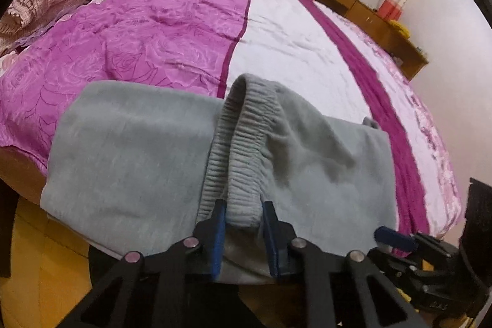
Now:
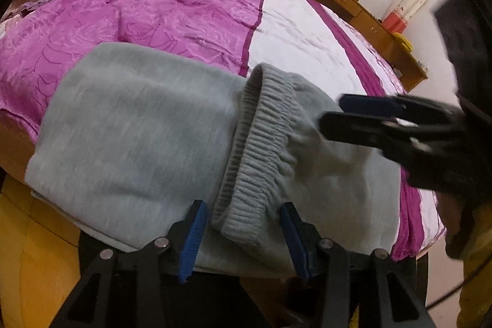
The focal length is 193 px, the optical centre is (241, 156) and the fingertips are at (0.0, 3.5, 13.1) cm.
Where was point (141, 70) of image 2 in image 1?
[124, 106]
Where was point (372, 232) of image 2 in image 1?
[364, 228]
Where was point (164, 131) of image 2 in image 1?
[146, 158]
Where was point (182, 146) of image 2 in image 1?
[163, 170]
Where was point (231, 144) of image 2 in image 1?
[207, 161]
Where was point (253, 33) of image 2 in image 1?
[235, 45]
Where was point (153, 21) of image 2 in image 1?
[137, 49]
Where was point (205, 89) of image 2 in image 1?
[180, 116]
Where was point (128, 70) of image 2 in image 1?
[114, 107]
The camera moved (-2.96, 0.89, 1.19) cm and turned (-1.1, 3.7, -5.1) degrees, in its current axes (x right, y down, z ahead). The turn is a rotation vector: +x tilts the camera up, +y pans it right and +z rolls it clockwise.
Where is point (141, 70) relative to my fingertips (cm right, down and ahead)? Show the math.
In image 1: (124, 106)
Lens distortion: too large to triangulate
Estimated depth ~ 11.7 cm
Right of the camera ~ -7.3 cm
Down from the camera ~ -6.3 cm
Offset = (right, down, depth) - fingertips = (-7.3, -6.3, 11.7) - (0.0, 3.5, 13.1) = (-7.3, -9.8, -1.4) cm
If I closed now, would that point be between the fingertips? no
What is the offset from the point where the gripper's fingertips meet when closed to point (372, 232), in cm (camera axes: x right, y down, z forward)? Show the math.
In image 1: (364, 228)
Lens distortion: too large to triangulate
Estimated depth ~ 15.7 cm
Right of the camera ~ 13.8 cm
Down from the camera ~ 8.1 cm
Offset = (right, down, depth) - fingertips = (13.8, 8.1, 15.7) - (0.0, 3.5, 13.1) = (13.8, 4.6, 2.6) cm
If I closed now, would that point be between the fingertips? no
